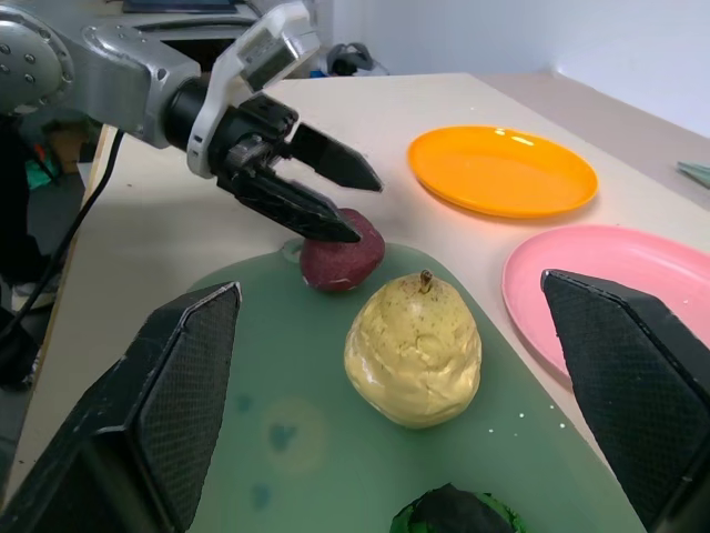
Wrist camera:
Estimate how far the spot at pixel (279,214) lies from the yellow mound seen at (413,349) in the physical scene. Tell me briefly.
I'd say 4.9 inches.
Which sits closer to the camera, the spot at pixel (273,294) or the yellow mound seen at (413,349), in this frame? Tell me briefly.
The yellow mound seen at (413,349) is closer.
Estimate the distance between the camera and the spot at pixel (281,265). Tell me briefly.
Approximately 13.1 inches.
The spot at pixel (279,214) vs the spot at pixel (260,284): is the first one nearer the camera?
yes
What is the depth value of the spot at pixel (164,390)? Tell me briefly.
Its depth is about 2.5 inches.
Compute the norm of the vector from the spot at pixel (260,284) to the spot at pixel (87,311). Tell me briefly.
Roughly 4.7 inches.
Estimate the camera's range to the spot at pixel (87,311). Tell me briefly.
Around 11.7 inches.
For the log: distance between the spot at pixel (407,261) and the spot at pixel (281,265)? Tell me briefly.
Roughly 3.9 inches in a straight line.
